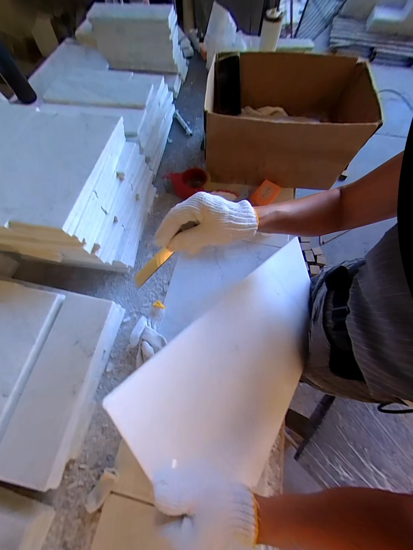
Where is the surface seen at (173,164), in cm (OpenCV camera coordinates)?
(-11.7, -39.0, 69.6)

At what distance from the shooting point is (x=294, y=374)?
1.628 ft

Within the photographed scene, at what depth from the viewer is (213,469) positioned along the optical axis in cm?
26.0

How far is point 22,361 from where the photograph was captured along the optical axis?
37.6 centimetres

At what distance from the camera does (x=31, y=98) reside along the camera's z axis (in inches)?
33.29

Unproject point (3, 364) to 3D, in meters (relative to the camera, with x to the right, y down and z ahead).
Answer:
(-0.388, 0.171, 0.379)

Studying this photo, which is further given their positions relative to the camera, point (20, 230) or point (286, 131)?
point (286, 131)

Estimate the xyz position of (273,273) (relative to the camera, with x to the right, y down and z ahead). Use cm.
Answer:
(16.1, -0.3, 47.4)

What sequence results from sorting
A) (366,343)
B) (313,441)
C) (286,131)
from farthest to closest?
(313,441), (286,131), (366,343)

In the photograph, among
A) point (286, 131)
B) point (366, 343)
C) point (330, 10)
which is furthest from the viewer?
point (330, 10)

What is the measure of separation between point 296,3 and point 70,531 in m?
2.975

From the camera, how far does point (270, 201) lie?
1.957 feet

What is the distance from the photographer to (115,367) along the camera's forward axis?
0.477m

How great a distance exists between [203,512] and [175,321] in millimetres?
322

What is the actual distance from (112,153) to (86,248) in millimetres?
226

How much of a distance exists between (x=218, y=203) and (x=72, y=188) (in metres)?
0.294

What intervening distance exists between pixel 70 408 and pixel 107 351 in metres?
0.124

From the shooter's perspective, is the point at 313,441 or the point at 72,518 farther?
the point at 313,441

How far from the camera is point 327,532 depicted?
0.233 meters

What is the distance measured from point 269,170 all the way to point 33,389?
29.55 inches

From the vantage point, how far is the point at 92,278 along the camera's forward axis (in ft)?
1.842

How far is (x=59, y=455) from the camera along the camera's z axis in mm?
323

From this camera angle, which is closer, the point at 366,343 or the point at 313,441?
the point at 366,343
